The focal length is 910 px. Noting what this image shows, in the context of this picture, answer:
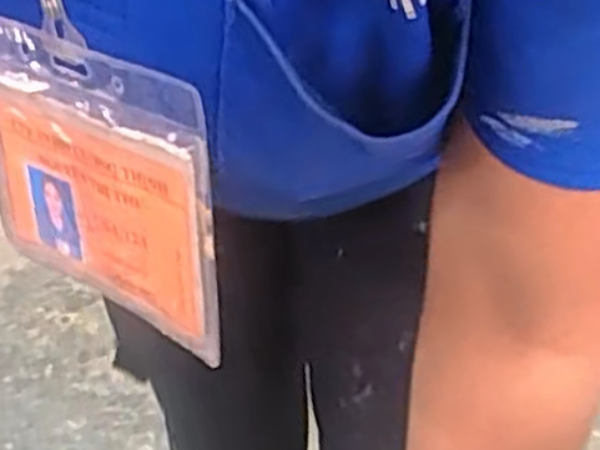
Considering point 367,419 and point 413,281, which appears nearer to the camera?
point 413,281

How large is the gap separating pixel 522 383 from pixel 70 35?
0.645 ft

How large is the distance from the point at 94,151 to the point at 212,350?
0.064 m

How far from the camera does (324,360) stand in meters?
0.614

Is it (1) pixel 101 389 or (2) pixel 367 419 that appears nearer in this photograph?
(2) pixel 367 419

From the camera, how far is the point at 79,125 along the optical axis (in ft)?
0.816

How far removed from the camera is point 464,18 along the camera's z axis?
0.748 ft

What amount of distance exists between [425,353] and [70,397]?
1.155 meters

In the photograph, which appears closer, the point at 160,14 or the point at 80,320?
the point at 160,14

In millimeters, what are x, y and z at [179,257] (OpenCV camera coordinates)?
(-33, 9, 243)

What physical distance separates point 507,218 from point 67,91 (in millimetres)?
137

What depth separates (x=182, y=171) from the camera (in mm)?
227

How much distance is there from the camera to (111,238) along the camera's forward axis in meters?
0.263

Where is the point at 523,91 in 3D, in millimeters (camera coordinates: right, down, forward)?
(58, -35, 239)

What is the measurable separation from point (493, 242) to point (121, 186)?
124 millimetres

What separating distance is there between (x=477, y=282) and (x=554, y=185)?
0.239ft

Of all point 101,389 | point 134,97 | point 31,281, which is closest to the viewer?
point 134,97

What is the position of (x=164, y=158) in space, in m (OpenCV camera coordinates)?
(-0.035, -0.017, 0.229)

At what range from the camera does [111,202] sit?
255 mm

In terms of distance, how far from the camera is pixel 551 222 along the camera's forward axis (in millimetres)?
272

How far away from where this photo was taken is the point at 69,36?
23.1 cm

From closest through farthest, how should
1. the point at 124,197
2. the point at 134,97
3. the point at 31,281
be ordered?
the point at 134,97
the point at 124,197
the point at 31,281

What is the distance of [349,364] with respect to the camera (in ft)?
1.944
